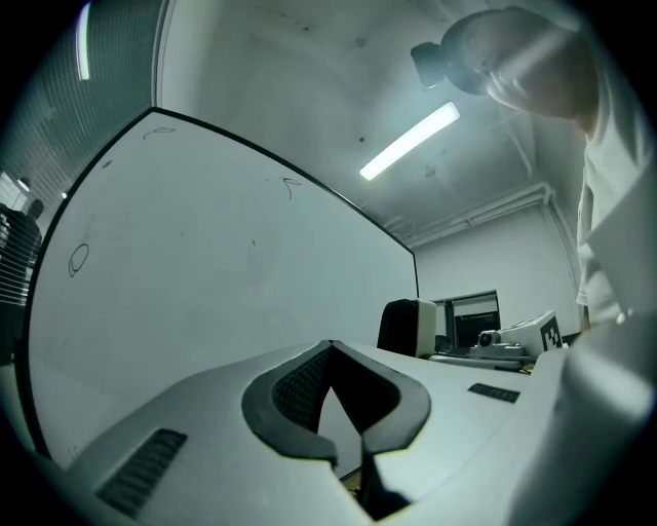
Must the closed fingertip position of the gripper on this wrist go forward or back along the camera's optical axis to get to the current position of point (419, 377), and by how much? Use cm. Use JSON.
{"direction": "back", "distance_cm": 5.1}

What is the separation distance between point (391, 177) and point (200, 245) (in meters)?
2.904

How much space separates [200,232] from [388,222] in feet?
10.778

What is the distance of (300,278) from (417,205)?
10.740 feet

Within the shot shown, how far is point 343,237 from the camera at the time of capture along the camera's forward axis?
1.496ft

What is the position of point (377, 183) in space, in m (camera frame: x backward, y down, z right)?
(-2.576, -1.466, 0.884)

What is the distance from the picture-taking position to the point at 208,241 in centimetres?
23.2

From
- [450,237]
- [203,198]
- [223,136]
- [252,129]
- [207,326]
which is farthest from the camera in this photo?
[450,237]

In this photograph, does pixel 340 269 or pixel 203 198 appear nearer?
pixel 203 198

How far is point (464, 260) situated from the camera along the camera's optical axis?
6.866ft

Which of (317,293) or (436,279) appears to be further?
(436,279)

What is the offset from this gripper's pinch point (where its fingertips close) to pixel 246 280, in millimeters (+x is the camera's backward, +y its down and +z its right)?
(-151, -22, -156)

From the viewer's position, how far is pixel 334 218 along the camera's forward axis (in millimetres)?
451

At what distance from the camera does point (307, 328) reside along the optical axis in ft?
1.030

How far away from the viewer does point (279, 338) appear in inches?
10.69

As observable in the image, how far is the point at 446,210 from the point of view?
2.537 m

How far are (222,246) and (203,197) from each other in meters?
0.107

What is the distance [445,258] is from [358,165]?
220.5 centimetres

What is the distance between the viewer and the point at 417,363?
0.224 ft

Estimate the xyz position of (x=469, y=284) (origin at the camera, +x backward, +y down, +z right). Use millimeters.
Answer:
(-1948, 323, 2228)

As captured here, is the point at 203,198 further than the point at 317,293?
No

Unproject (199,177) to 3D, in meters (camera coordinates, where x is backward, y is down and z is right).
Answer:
(-0.236, -0.175, -0.261)

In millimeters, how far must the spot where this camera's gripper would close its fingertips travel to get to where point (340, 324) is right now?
281

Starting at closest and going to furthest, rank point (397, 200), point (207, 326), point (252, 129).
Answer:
point (207, 326), point (252, 129), point (397, 200)

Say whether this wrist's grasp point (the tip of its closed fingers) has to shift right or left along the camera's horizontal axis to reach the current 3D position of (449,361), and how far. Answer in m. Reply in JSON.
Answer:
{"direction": "right", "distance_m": 0.081}

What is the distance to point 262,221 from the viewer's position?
12.08 inches

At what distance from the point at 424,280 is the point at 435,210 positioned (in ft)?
4.740
